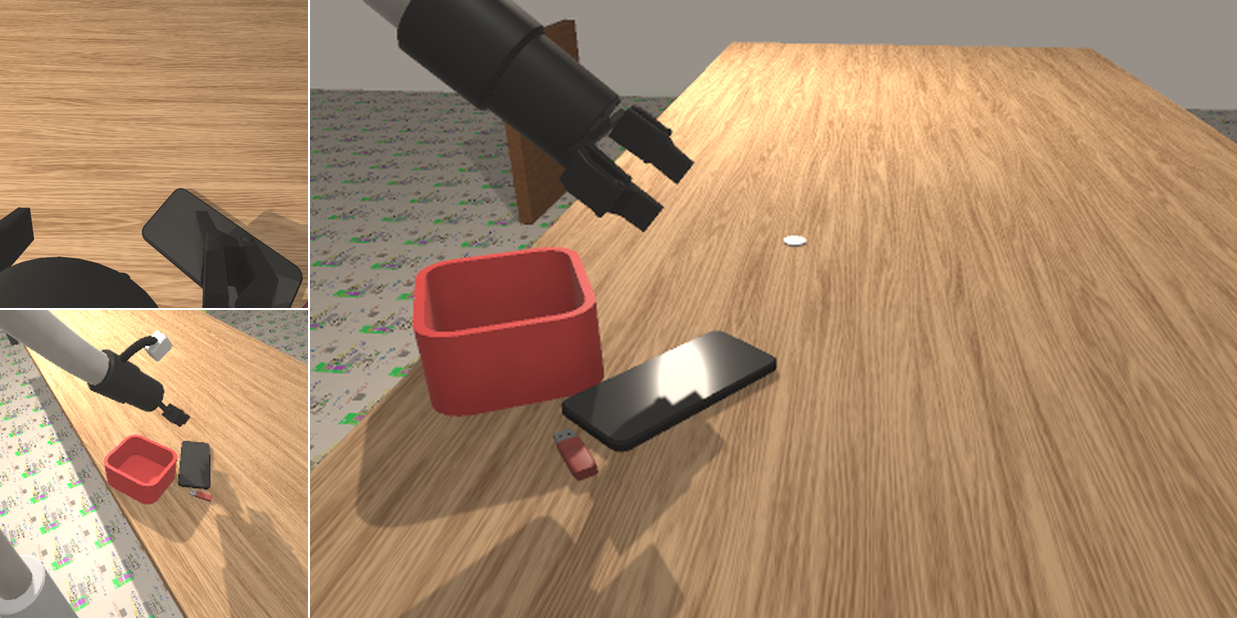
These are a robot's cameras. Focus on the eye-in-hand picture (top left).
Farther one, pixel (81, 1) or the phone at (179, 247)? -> Pixel (81, 1)
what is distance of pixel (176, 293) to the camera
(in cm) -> 22.4cm
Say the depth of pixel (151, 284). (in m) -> 0.228m
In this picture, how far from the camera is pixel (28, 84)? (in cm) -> 39.3cm
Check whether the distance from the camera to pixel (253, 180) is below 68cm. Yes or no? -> Yes
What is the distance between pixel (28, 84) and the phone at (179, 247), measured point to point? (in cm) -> 32.8cm
